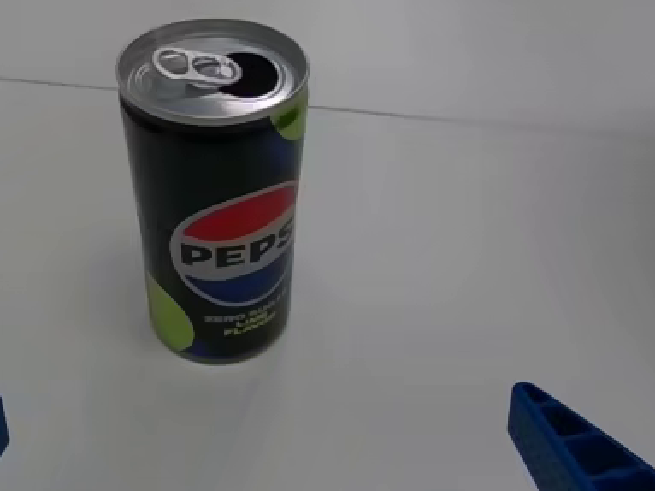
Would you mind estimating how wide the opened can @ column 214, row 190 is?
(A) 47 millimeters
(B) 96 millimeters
A
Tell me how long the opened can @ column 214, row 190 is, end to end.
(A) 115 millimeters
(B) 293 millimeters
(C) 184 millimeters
A
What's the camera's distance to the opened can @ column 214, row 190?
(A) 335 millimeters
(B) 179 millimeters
B
